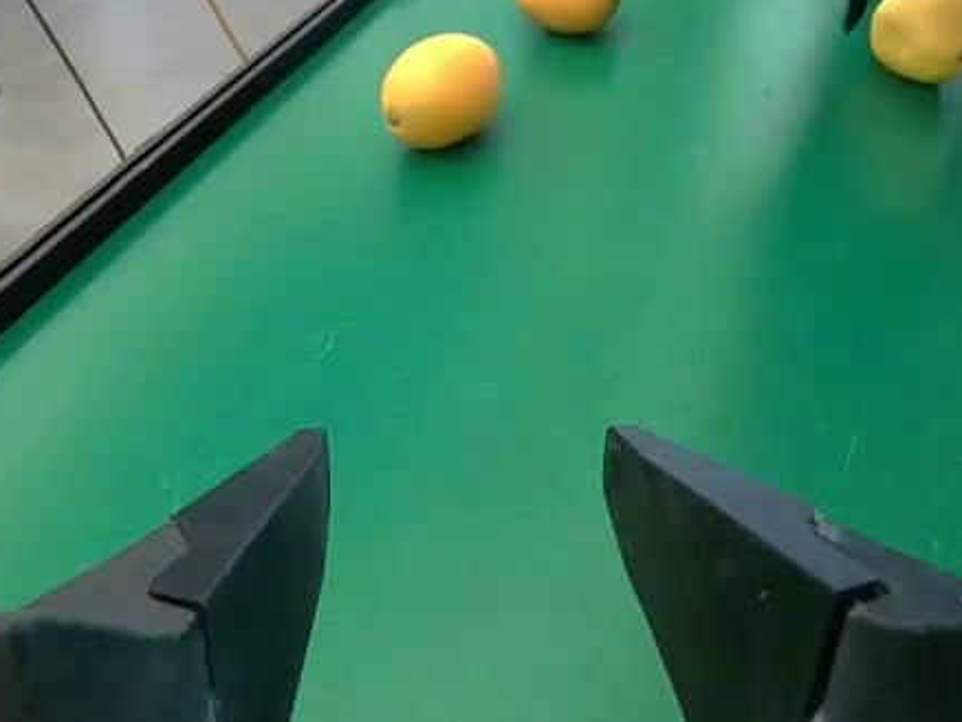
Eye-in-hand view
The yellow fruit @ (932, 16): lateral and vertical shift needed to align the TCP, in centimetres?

right 27.4; up 9.3

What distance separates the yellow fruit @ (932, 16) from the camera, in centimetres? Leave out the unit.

37.6

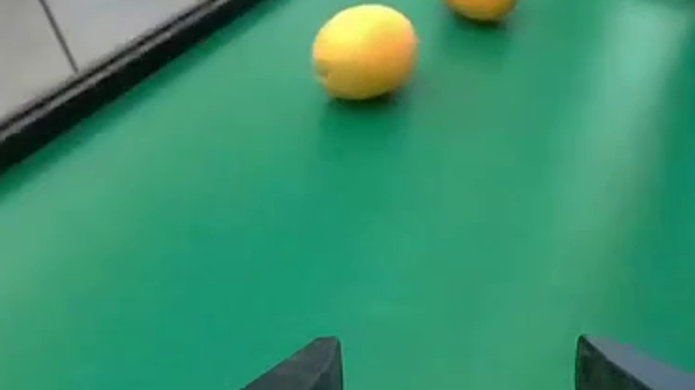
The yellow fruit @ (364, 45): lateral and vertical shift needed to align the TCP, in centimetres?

left 3.4; up 5.6

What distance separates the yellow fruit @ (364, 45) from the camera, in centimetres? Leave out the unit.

37.9

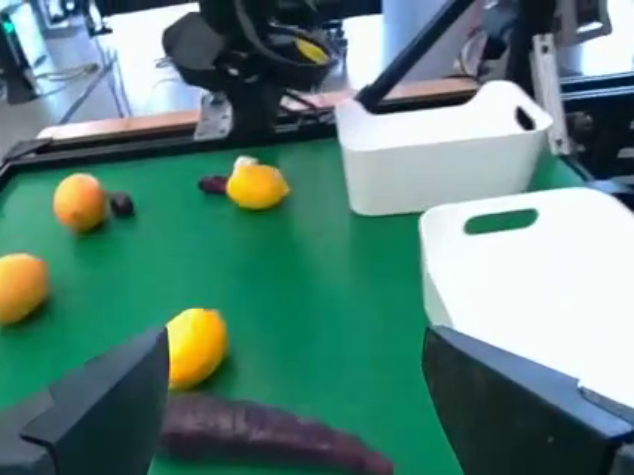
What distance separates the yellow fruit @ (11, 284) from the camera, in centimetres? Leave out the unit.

43.3

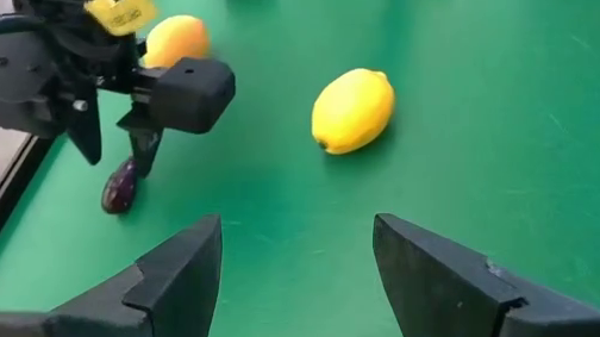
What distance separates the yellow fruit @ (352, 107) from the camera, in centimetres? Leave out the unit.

26.0

